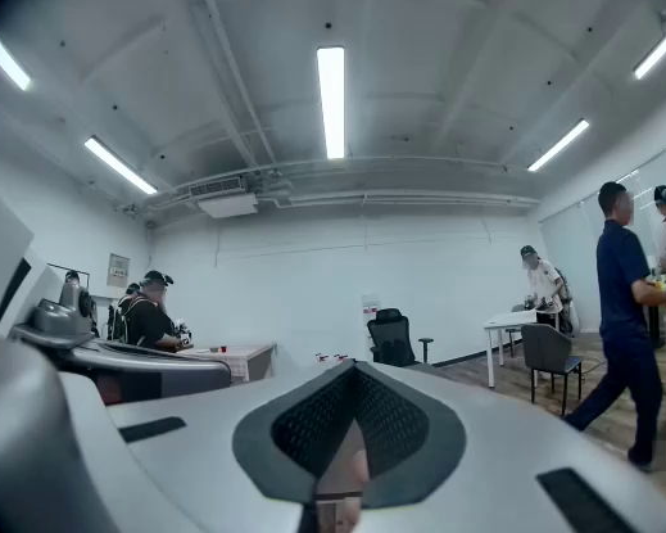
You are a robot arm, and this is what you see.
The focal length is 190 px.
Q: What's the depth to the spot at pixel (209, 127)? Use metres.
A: Approximately 2.33 m.
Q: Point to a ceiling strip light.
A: (331, 100)
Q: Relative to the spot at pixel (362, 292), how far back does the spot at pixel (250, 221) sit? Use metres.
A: Approximately 0.50 m.
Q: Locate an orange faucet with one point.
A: Not found.
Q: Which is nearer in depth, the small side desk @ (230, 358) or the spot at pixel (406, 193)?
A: The small side desk @ (230, 358).
